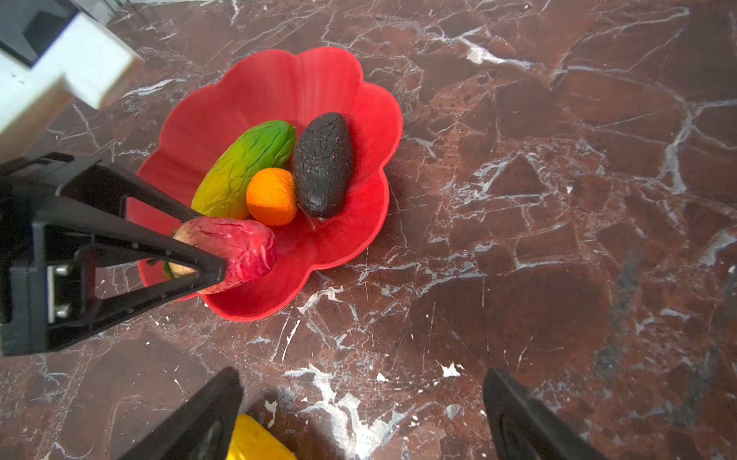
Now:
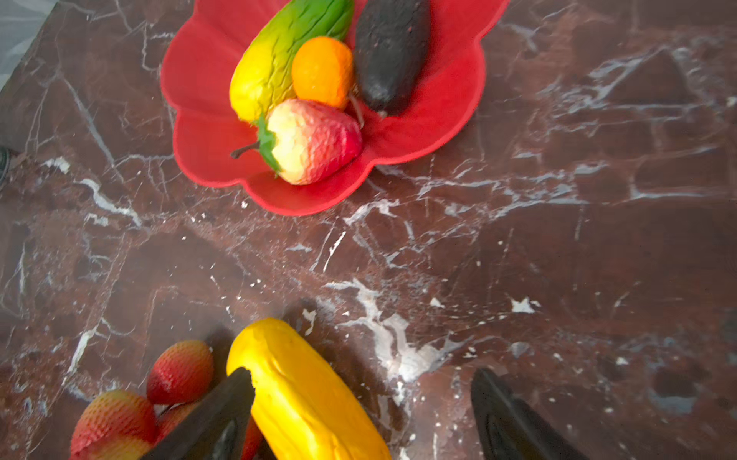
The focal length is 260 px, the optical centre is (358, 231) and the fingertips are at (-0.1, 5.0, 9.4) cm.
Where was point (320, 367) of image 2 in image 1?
[283, 456]
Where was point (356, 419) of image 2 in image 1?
out of view
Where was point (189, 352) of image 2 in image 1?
out of view
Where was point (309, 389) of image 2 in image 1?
out of view
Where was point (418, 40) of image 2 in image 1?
[342, 162]
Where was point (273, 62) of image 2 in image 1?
[230, 185]
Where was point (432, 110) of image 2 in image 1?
[359, 215]
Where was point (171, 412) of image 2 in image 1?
out of view
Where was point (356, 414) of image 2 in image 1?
out of view
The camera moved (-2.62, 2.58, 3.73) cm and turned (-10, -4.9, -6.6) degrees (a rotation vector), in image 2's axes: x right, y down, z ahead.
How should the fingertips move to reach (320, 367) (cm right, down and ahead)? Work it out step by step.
Same point in image 1: (283, 456)
Lens distortion: small
Corrected for the turn = (283, 456) rotated by (10, 4.9, 6.6) degrees = (294, 376)
Shift in x = 294 - 320 = -26 px
Pixels from centre = 294 - 358 = -64 px
Depth = (focal length * move right - pixels from centre * move ahead) / shift = (260 * (-2.62) - (-64) * 3.73) / (-26) = (-681.2 - (-238.72)) / (-26) = -442.48 / (-26) = 17.0 cm
Right of the camera: about -2.5 cm
Down from the camera: about 8.3 cm
Offset = (right, down, depth) - fingertips = (-2.5, 8.3, 17.0) - (-0.1, 5.0, 9.4) = (-2.4, 3.3, 7.6) cm
Would closing now pinch that exact spot? no
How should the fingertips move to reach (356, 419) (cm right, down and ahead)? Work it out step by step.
Same point in image 1: out of view, so can't triangulate
Depth: about 14.6 cm
Right of the camera: about -0.1 cm
Down from the camera: about 9.9 cm
Offset = (right, down, depth) - fingertips = (-0.1, 9.9, 14.6) - (-0.1, 5.0, 9.4) = (0.0, 4.9, 5.2) cm
Would closing now pinch that exact spot? no
